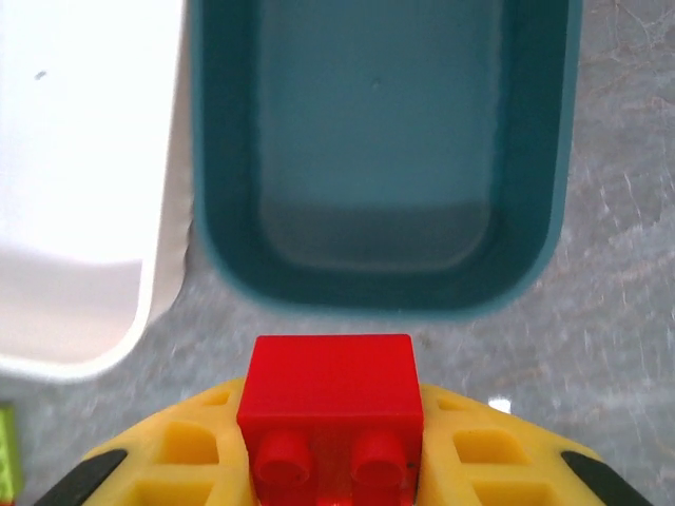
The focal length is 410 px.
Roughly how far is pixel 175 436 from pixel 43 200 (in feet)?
0.861

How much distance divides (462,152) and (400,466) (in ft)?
0.669

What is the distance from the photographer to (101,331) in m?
0.266

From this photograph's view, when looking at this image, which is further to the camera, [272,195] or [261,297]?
[272,195]

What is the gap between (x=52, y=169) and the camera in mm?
259

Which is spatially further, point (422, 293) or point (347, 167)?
point (347, 167)

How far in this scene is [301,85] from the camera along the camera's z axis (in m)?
0.239

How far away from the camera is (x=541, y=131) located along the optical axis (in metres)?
0.191

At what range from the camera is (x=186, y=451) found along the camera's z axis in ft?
0.213

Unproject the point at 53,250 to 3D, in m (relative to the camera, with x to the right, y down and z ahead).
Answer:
(-0.187, 0.001, 0.265)

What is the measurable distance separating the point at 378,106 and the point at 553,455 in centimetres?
21.0

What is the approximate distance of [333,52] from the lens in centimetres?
23.6

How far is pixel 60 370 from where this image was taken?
0.681 feet

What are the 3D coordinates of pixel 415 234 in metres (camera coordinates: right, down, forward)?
(0.043, -0.009, 0.245)

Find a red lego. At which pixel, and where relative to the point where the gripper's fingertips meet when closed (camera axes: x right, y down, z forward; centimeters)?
[329, 395], offset (-0.2, -1.1, -2.5)

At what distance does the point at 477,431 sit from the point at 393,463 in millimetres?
16

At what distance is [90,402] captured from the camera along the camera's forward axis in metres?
0.278

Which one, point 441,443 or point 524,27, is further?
point 524,27
